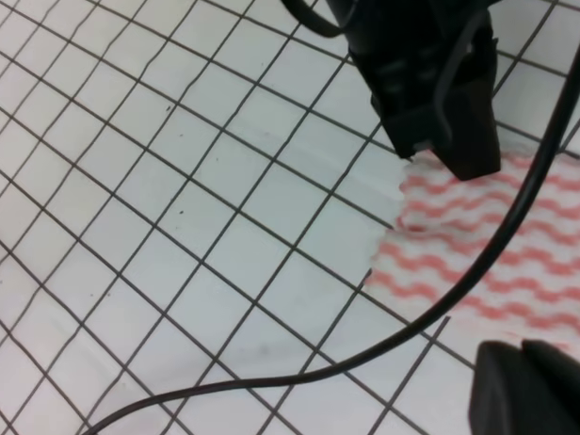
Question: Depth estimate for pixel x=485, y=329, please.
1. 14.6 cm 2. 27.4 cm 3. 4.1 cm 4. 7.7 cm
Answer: 2

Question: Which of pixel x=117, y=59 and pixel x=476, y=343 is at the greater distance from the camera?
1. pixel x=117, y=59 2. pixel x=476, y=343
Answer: 1

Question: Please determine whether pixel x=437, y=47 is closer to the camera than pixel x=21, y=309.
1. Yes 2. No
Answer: 1

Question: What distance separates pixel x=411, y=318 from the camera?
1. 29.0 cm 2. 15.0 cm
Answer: 1

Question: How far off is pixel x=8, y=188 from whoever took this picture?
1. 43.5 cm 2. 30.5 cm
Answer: 1

